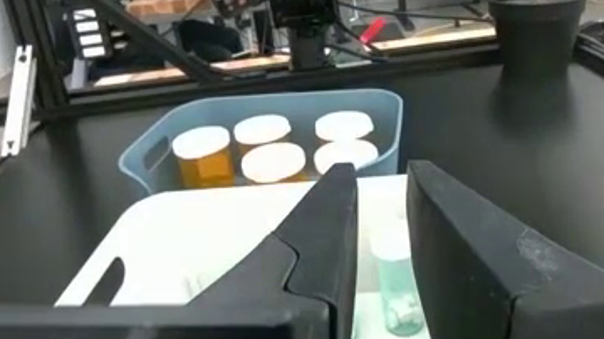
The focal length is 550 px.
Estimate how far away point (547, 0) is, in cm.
69.5
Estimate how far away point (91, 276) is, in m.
0.27
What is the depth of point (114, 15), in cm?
71.3
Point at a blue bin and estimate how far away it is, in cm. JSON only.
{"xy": [146, 161], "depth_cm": 42.8}
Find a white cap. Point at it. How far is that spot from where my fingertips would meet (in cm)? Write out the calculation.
Where the fingertips would meet: pixel (392, 187), depth ≈ 10.9 cm
White cap: pixel (272, 161), depth ≈ 40.0 cm
Forward = object depth - fingertip depth = 40.0 - 10.9 = 29.1 cm
Right of the fingertips ≈ -6.0 cm
Down from the fingertips ≈ 3.1 cm
Straight-line distance = √(forward² + right² + down²) = √(29.1² + (-6.0)² + 3.1²) = 29.9 cm
